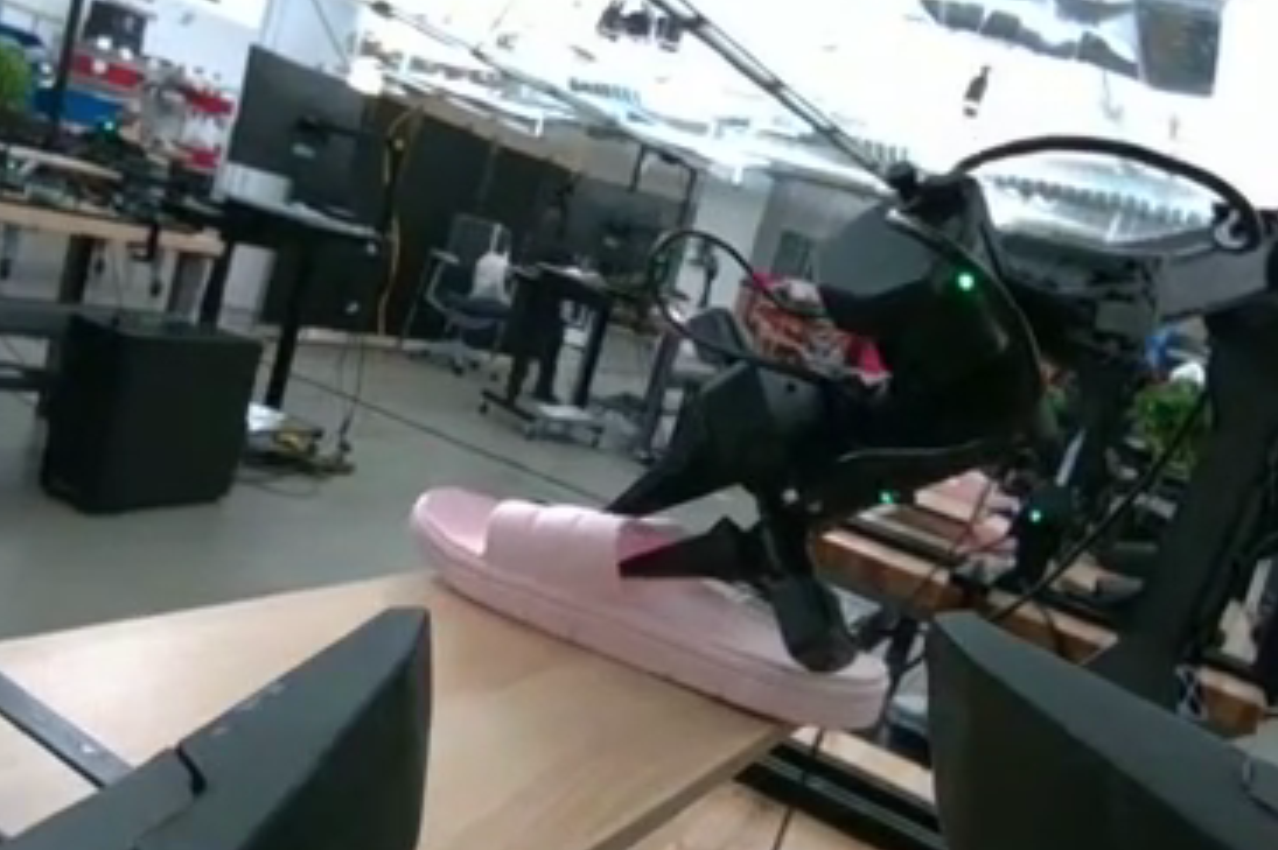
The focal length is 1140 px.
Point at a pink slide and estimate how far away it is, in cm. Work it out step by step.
Position in the image: (526, 554)
Endpoints: (419, 505), (883, 684)
Size in pixels = √((883 - 419)² + (684 - 505)²) = 497 px
True size ≈ 24.5 cm
Depth = focal length × true size / size in pixels = 1140 × 24.5 / 497 = 56.2 cm
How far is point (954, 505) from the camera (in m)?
2.159
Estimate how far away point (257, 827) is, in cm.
6.5
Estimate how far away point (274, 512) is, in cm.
381.0
